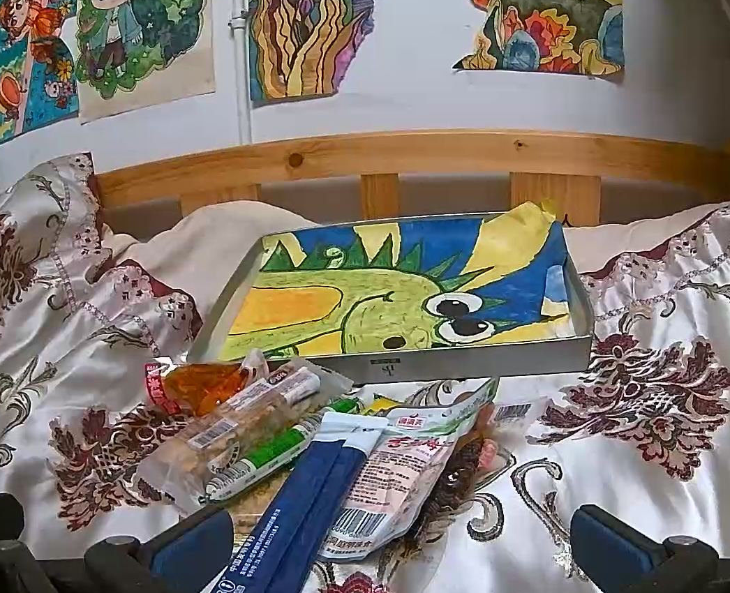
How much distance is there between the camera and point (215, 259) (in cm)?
60.1

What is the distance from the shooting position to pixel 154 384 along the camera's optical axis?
0.38 metres

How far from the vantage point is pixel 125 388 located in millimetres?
430

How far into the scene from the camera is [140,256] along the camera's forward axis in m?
0.60

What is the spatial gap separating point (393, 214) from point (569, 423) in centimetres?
38.9

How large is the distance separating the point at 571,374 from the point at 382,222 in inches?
12.00

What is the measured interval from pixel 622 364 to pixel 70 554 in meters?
0.42

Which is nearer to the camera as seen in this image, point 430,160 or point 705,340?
point 705,340

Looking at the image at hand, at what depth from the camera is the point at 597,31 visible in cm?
59.7

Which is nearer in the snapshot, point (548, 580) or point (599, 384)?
point (548, 580)

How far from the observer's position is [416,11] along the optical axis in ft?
2.07

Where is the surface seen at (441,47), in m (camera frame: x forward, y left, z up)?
(0.643, -0.095, 0.340)

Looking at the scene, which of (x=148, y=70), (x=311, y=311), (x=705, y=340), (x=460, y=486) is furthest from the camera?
(x=148, y=70)

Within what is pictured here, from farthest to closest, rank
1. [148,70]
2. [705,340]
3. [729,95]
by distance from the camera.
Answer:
[148,70], [729,95], [705,340]

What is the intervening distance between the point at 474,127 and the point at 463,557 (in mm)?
581

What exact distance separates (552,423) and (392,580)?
176 mm

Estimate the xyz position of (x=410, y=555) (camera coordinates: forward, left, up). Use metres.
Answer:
(0.229, -0.021, -0.124)

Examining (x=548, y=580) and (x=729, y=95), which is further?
(x=729, y=95)

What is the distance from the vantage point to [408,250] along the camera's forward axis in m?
0.59

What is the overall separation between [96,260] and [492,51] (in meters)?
0.56

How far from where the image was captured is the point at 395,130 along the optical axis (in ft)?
2.10

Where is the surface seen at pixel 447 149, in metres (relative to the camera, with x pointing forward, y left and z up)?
(0.620, -0.098, 0.182)

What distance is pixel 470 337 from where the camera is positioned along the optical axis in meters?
0.45
